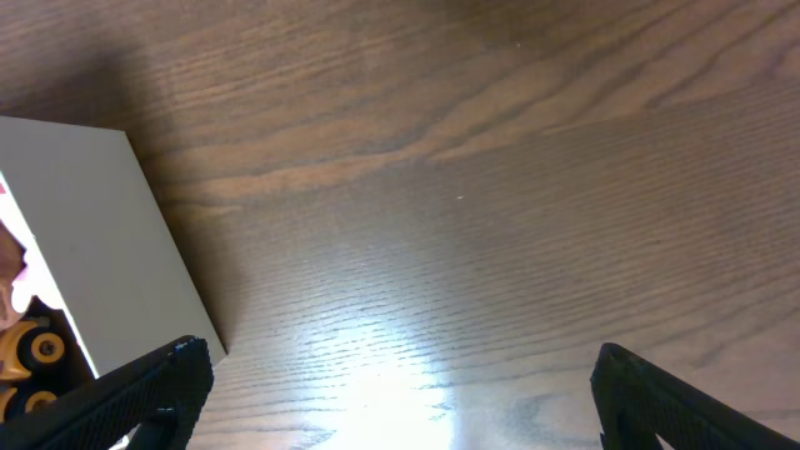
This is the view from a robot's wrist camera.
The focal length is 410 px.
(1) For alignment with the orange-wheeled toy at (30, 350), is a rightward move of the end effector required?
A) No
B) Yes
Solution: A)
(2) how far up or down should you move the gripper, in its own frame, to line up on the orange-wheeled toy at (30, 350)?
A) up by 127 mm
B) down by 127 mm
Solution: B)
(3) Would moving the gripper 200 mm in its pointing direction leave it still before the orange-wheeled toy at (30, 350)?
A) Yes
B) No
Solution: B)
